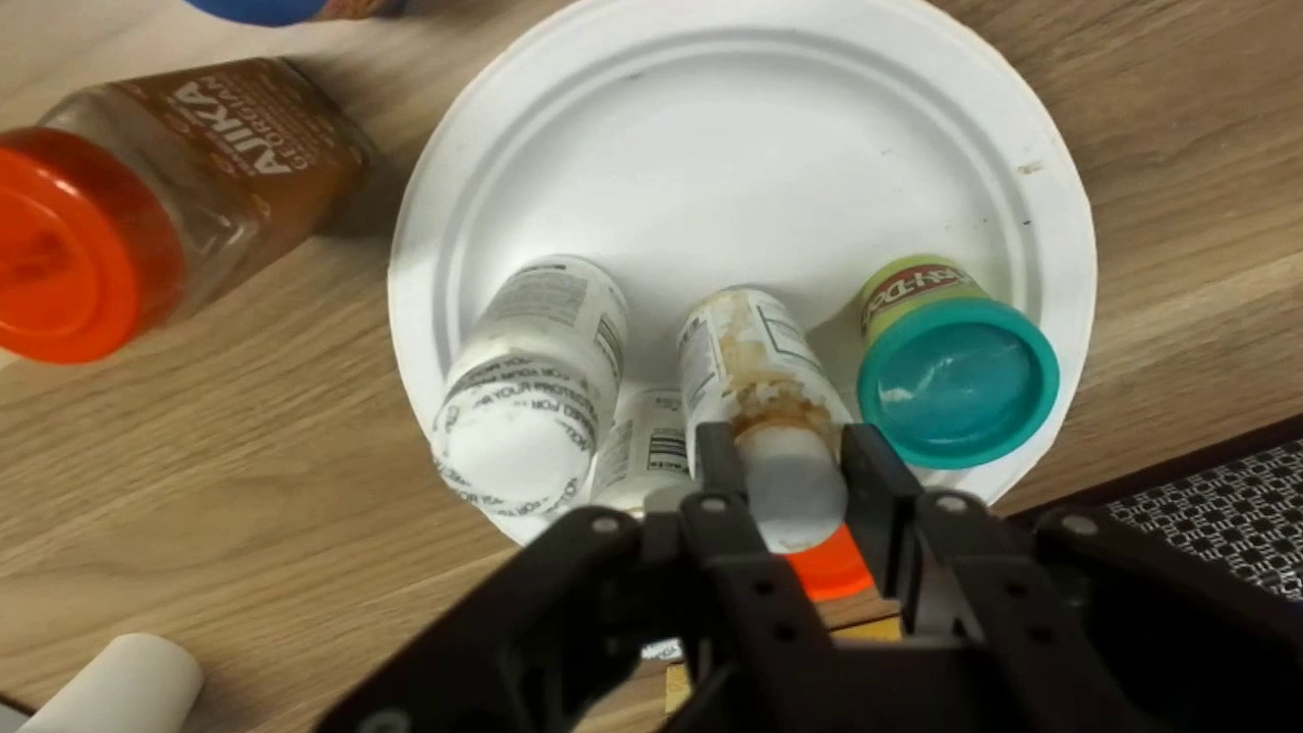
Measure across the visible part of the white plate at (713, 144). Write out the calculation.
Real size ≈ 20.1 cm
Opposite edges: (409, 185), (1096, 268)
Apparent size = √((1096 − 409)² + (268 − 185)²) = 692 px
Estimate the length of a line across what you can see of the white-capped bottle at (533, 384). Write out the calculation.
Real size ≈ 4.3 cm
Opposite edges: (461, 351), (612, 421)
Apparent size = √((612 − 461)² + (421 − 351)²) = 166 px
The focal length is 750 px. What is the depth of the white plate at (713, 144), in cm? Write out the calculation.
Distance from the camera = focal length × real size / apparent size = 750 × 20.1 / 692 = 21.8 cm
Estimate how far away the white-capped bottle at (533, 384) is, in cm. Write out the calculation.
Distance from the camera = focal length × real size / apparent size = 750 × 4.3 / 166 = 19.4 cm
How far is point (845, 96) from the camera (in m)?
0.211
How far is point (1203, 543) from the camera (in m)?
0.234
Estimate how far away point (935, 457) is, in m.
0.207
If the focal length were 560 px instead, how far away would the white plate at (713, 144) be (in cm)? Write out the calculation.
Distance from the camera = focal length × real size / apparent size = 560 × 20.1 / 692 = 16.3 cm
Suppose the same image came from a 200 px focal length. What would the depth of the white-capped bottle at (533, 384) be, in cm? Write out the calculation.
Distance from the camera = focal length × real size / apparent size = 200 × 4.3 / 166 = 5.2 cm
